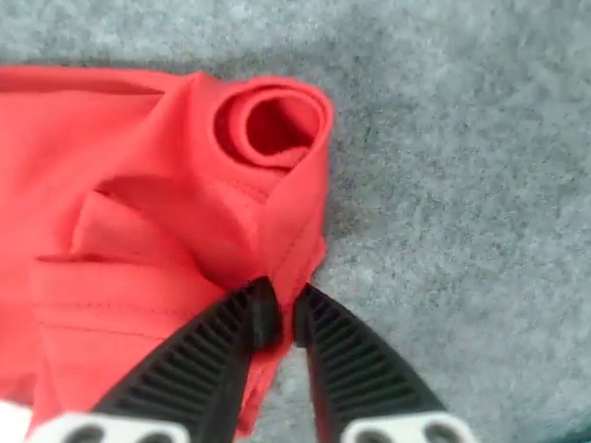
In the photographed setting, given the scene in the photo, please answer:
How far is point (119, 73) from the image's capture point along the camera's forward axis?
133mm

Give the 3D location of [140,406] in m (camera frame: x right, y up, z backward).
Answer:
(-0.029, -0.035, -0.080)

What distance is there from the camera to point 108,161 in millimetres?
135

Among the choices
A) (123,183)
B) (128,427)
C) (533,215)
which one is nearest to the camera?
(128,427)

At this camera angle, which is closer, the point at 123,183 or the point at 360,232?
the point at 123,183

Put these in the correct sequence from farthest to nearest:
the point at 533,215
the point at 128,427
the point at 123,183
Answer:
the point at 533,215 → the point at 123,183 → the point at 128,427

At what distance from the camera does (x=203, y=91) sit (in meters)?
0.128

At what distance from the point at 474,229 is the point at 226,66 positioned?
10.9 cm

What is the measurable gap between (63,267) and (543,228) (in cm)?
17.2

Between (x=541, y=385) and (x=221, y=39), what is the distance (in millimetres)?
190

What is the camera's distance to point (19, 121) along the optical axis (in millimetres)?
134

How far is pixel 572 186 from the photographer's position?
0.159m

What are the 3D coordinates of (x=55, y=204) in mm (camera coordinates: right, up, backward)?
(-79, 6, -142)

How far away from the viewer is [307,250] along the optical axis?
0.448ft

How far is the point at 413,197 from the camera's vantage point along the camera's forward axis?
15.9 cm

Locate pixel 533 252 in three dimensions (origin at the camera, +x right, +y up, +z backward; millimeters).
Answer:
(93, -12, -165)

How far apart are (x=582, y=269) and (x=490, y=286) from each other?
1.47 inches

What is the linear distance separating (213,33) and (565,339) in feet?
0.600

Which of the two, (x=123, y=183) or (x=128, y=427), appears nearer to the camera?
(x=128, y=427)

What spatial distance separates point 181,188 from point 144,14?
0.060 meters

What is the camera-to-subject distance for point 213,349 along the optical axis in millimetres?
98

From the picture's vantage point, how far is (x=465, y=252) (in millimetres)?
165
